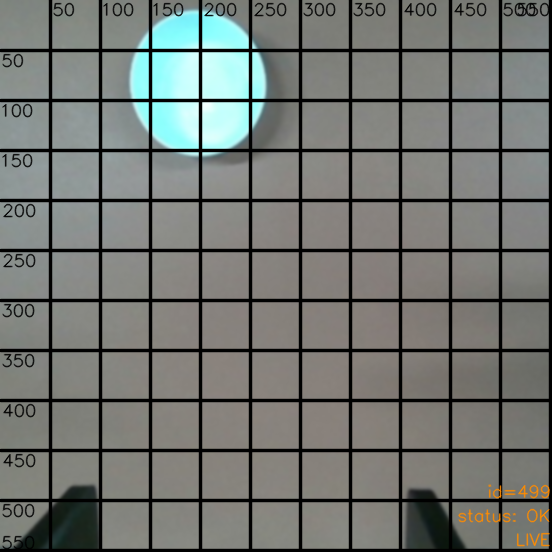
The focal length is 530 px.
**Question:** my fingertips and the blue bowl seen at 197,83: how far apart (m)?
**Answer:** ~0.428 metres

